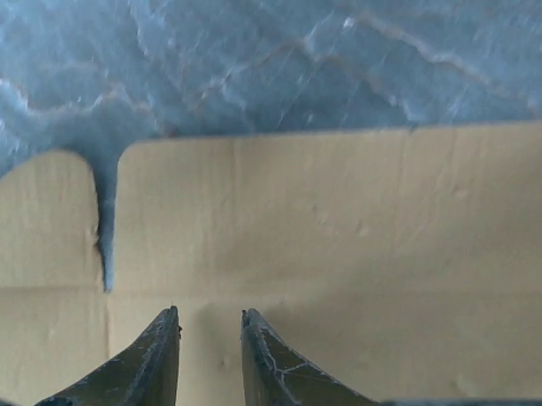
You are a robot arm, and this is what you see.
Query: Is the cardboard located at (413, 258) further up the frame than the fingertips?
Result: yes
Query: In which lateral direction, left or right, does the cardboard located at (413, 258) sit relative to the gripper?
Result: right
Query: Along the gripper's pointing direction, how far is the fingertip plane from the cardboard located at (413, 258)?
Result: 24 millimeters
